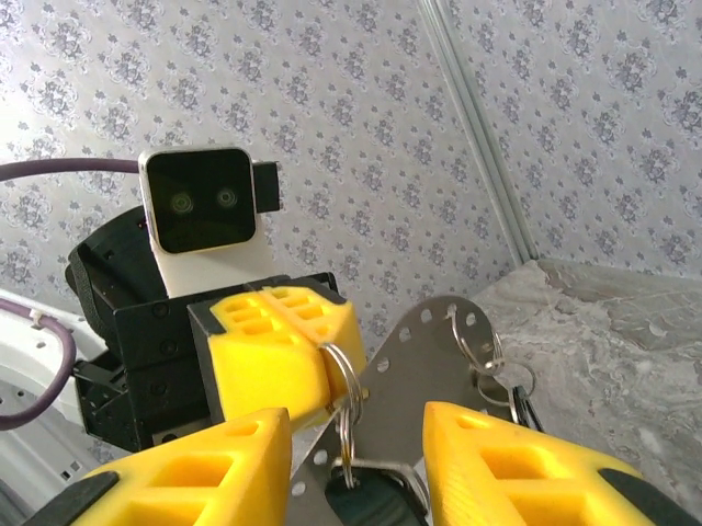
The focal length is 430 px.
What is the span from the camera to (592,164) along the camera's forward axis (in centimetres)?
67.3

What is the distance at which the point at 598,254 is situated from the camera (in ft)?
2.475

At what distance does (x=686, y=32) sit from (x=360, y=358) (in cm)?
58.2

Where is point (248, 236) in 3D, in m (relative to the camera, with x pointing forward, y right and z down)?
(0.192, -0.047, -0.012)

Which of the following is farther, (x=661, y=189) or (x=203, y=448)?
(x=661, y=189)

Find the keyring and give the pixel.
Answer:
[348,385]

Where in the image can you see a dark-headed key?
(360, 502)

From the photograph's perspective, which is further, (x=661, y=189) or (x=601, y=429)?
(x=661, y=189)

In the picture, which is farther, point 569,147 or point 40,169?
point 569,147

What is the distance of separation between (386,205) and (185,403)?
0.683 metres

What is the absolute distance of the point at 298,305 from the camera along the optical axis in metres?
0.159

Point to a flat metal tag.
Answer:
(438, 355)

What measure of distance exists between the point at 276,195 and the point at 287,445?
0.435ft

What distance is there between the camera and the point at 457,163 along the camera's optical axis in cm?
85.8

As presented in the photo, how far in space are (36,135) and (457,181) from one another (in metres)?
0.721

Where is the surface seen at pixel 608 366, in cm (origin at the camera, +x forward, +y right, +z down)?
(51.6, 31.1, 12.5)

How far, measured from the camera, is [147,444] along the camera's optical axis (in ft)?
0.557

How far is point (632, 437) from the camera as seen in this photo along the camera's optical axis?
16.45 inches

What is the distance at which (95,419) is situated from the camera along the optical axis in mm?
279

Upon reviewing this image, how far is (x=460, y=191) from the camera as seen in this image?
34.15 inches
